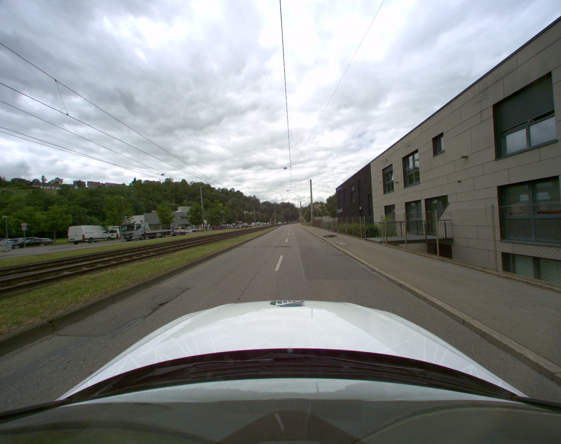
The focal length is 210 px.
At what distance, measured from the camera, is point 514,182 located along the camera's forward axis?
8.34 meters

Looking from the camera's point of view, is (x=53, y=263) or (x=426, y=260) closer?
(x=426, y=260)

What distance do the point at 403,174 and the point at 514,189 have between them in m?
8.11

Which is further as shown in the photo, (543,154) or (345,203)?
(345,203)

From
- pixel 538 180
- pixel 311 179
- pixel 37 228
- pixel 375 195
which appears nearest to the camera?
pixel 538 180

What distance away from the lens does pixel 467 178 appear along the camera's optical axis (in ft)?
34.0

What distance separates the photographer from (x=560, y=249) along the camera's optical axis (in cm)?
691

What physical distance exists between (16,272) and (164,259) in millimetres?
5998

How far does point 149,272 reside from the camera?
5.96 metres

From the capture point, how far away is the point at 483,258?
9747mm

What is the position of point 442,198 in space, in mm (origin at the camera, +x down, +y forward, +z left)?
(-1427, 13741, -10342)

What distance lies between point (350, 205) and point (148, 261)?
2752cm

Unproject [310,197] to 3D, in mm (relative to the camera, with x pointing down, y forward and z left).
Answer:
(-6188, 56343, -7051)

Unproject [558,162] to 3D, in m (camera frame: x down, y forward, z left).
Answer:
(-1.86, 6.84, -8.94)

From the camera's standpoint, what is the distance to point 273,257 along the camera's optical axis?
9.29m

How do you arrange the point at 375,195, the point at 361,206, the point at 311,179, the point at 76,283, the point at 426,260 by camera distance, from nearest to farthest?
the point at 76,283 < the point at 426,260 < the point at 375,195 < the point at 361,206 < the point at 311,179

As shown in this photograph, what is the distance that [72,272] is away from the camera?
26.0 feet

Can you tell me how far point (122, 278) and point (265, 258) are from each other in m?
4.98

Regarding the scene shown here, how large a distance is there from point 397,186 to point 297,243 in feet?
31.6

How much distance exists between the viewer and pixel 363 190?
25.3 m

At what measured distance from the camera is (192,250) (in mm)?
11495

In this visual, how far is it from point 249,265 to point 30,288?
545 centimetres
